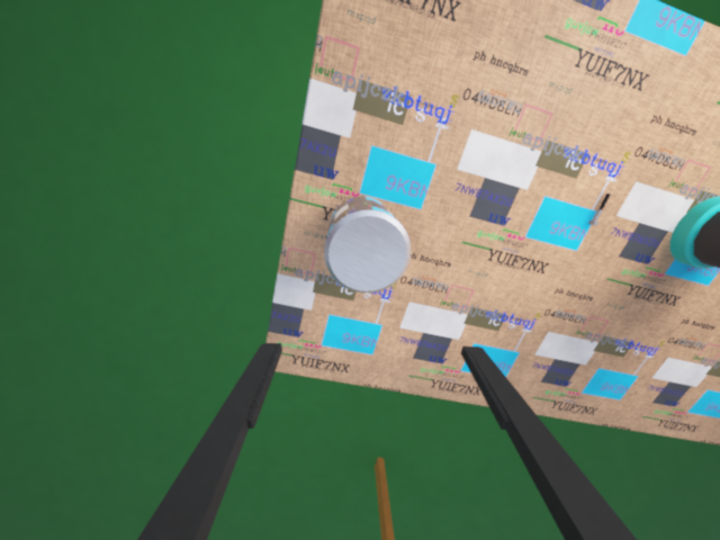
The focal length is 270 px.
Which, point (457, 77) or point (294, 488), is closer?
point (457, 77)

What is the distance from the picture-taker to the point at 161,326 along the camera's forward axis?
139.9 centimetres

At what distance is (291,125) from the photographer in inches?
43.30

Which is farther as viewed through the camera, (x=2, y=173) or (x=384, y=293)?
(x=2, y=173)

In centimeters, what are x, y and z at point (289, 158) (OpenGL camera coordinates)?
(-29.5, 47.0, -114.3)

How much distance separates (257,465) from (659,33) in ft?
7.812

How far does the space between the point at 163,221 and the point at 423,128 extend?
4.312 ft

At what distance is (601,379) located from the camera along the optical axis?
440mm

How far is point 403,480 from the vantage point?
194.0 cm

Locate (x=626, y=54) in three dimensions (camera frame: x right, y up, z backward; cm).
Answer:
(27.3, 22.1, -27.9)

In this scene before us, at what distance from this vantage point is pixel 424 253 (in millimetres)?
347

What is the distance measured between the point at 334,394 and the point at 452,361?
138.0 centimetres

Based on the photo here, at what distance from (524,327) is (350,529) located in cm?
261.0

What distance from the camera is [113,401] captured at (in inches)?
61.24

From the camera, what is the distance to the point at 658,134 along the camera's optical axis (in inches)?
12.16

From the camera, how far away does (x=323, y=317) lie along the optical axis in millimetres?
373

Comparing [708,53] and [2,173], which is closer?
[708,53]
